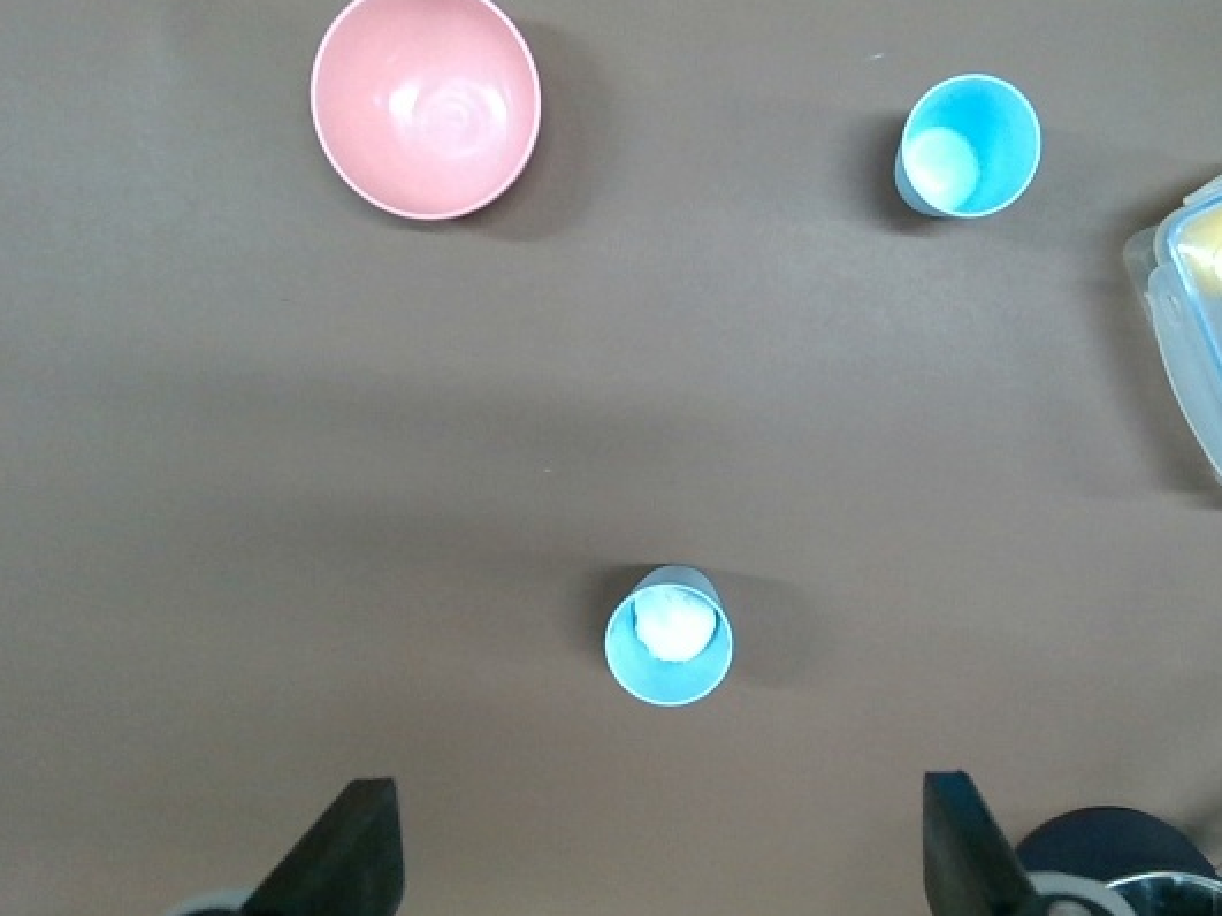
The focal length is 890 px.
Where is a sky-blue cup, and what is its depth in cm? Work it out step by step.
Location: (972, 134)
Opposite edges: (968, 74), (968, 217)
Size in pixels = 217 - 74 = 143 px
Real size: about 8.5 cm
Depth = focal length * real size / size in pixels = 890 * 8.5 / 143 = 52.9 cm
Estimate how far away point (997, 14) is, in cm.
54.5
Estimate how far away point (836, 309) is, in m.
0.575
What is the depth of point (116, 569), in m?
0.611
